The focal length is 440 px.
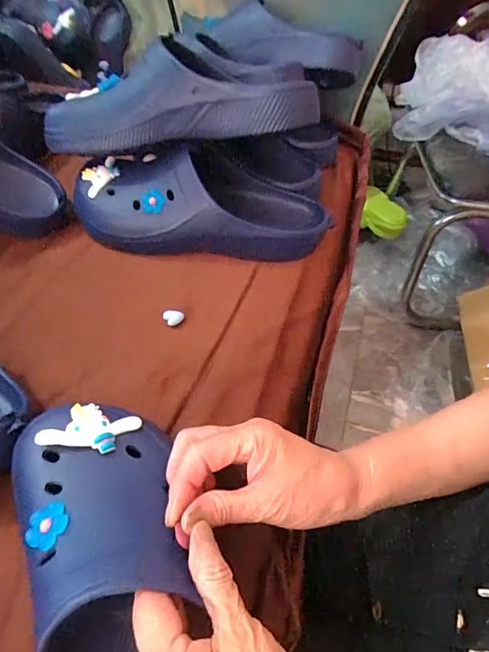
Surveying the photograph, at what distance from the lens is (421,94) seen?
39.91 inches

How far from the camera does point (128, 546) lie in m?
0.241

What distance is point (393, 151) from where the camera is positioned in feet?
5.930

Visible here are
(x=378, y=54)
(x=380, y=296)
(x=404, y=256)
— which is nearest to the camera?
(x=378, y=54)

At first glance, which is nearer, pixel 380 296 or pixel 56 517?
pixel 56 517

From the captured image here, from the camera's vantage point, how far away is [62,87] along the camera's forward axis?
2.606 feet

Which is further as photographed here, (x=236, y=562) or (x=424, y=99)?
(x=424, y=99)

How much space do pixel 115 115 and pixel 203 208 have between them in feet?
0.418

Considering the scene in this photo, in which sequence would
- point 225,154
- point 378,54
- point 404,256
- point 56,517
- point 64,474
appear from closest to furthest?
point 56,517 → point 64,474 → point 225,154 → point 378,54 → point 404,256

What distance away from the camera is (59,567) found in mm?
232

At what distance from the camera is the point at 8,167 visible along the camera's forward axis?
50.4 centimetres

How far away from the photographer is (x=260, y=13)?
0.591m

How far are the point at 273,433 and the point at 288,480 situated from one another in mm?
29

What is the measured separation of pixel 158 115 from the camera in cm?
43.8

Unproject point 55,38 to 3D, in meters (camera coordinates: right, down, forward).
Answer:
(-0.437, -0.665, 1.028)

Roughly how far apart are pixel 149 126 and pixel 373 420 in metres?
0.854

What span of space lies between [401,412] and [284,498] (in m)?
0.904

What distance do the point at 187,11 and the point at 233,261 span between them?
1.545 feet

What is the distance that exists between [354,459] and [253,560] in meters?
0.103

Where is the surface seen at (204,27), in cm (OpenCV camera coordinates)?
(-6.0, -45.1, 67.1)

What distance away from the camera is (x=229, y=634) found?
0.672ft

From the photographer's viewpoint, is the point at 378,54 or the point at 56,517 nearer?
the point at 56,517

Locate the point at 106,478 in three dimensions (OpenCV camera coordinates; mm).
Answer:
(-86, 95, 279)
